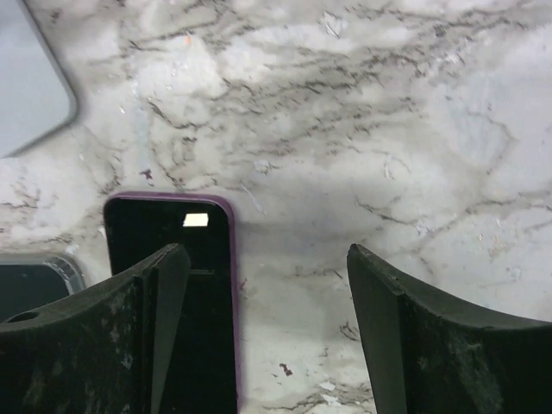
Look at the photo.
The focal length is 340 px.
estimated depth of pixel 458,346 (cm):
5.5
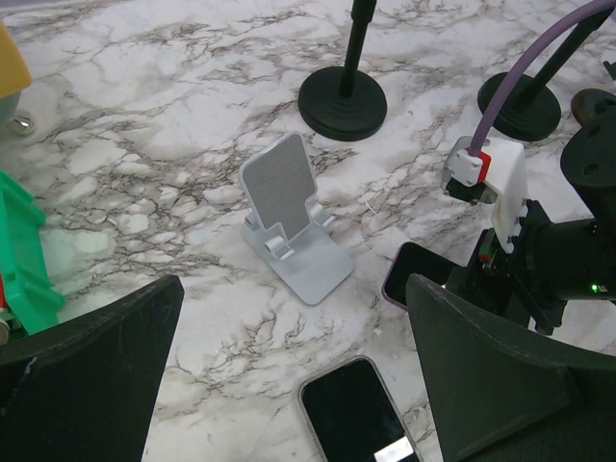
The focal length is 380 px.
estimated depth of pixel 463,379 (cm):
9.6
